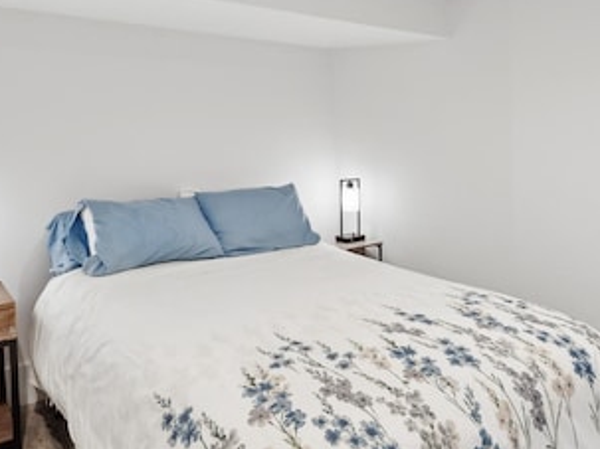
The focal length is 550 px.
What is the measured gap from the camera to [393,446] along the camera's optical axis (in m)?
1.41

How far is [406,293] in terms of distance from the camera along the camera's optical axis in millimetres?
2374

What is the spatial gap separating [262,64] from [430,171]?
1.38m

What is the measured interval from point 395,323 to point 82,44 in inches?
88.3

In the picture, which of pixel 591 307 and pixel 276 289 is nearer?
pixel 276 289

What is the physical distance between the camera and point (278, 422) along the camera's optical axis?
1464mm

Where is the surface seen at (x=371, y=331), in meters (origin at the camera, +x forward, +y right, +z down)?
(1.98, 0.25, 0.36)

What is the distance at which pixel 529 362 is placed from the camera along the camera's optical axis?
1759 millimetres

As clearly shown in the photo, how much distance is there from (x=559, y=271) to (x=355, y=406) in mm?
2178

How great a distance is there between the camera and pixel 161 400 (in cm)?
168

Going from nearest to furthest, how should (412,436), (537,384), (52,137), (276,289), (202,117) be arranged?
(412,436) → (537,384) → (276,289) → (52,137) → (202,117)

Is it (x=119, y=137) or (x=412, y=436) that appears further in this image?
(x=119, y=137)

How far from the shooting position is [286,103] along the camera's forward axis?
3.86 meters

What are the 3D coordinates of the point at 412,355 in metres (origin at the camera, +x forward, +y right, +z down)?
(1.77, 0.36, 0.40)

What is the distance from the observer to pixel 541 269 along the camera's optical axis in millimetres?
3277

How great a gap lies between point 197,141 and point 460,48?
181 cm

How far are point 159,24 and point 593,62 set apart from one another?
2.44m

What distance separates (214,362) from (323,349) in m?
0.35

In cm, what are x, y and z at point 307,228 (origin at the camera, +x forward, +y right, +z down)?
(339, 5, 1)

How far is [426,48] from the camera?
3.58 m

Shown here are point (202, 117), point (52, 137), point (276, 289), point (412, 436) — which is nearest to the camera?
point (412, 436)

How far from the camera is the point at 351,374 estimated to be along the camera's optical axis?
5.49 feet

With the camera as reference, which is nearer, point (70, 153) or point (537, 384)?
point (537, 384)
